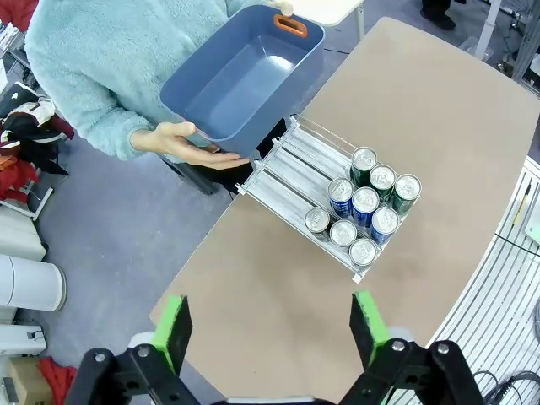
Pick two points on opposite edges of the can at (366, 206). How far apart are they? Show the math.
True size ≈ 4.8 cm
Edge pixels: (351, 201), (375, 210)
Apparent size = √((375 - 351)² + (210 - 201)²) = 26 px
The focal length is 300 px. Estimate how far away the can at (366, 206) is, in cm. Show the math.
Depth = focal length × true size / apparent size = 300 × 4.8 / 26 = 55.4 cm
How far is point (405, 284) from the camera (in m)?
0.625
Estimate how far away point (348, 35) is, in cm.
196.5
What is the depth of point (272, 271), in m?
0.716
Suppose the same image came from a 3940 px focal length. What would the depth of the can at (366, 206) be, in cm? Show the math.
Depth = focal length × true size / apparent size = 3940 × 4.8 / 26 = 727.4 cm
